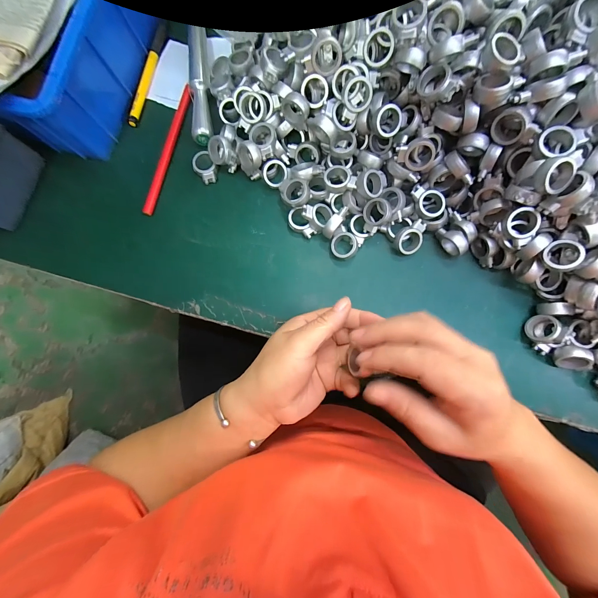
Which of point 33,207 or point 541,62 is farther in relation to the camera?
point 33,207

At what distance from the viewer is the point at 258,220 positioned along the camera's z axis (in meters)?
0.295

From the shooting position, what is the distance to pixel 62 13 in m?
0.225

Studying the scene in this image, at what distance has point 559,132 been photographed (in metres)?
0.217

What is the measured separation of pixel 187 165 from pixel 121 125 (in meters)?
0.089

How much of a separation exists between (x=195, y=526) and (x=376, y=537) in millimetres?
112

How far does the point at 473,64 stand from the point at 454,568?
34.8 cm

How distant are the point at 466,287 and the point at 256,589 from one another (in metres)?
0.281

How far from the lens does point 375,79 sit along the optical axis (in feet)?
0.814

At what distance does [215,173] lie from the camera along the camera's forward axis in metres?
0.296

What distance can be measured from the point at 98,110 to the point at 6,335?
4.166 ft

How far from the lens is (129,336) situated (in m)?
1.033

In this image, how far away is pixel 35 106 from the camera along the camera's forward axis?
22.3cm

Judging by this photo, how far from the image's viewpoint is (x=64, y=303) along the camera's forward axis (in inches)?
40.85

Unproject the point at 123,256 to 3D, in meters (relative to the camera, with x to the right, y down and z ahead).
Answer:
(-0.179, -0.043, 0.282)

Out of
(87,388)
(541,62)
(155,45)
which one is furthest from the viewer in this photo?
(87,388)

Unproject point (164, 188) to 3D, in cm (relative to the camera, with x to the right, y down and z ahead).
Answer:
(-14.5, -11.9, 29.8)

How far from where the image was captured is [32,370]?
103.3 cm

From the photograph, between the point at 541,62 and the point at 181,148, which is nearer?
the point at 541,62

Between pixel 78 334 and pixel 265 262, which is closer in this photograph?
pixel 265 262

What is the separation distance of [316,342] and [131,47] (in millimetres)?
364

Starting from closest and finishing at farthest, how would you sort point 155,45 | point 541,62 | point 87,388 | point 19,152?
point 541,62 → point 19,152 → point 155,45 → point 87,388

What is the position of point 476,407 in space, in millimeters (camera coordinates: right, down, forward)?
(104, 63, 162)
